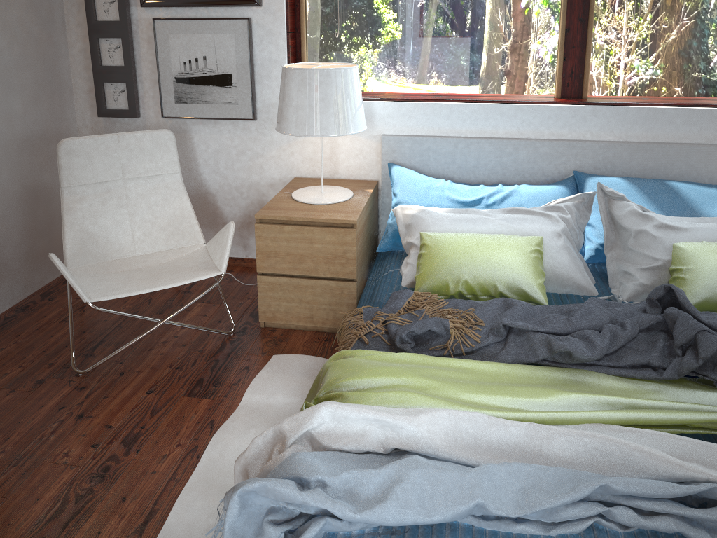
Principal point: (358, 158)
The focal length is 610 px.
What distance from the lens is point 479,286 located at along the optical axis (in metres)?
2.15

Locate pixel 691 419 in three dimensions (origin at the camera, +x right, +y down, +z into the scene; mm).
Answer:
(791, 620, 1452)

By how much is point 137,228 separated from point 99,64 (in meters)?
0.94

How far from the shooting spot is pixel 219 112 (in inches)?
121

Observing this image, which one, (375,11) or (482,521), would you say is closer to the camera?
(482,521)

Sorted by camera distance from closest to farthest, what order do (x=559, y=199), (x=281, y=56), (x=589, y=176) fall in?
(x=559, y=199) < (x=589, y=176) < (x=281, y=56)

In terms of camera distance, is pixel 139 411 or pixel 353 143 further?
pixel 353 143

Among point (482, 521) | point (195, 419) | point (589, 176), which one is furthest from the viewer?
point (589, 176)

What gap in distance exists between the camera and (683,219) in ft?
7.75

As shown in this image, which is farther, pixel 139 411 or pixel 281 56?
pixel 281 56

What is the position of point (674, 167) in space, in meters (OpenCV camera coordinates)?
(1.42, 0.04, 2.75)

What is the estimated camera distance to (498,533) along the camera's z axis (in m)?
1.23

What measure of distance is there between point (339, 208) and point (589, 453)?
1438mm

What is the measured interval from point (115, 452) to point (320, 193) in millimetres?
1285

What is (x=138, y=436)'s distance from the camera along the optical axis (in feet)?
6.44

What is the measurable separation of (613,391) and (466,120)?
1548 mm

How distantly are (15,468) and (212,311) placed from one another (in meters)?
1.05

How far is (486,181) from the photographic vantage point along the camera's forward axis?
2914mm

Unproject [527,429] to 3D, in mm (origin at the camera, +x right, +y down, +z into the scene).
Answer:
(394, 633, 1425)

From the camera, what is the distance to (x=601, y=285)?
2.34 meters

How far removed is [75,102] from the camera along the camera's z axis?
3.24 metres

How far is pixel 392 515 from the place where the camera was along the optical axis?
1.19m

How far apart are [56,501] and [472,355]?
48.7 inches
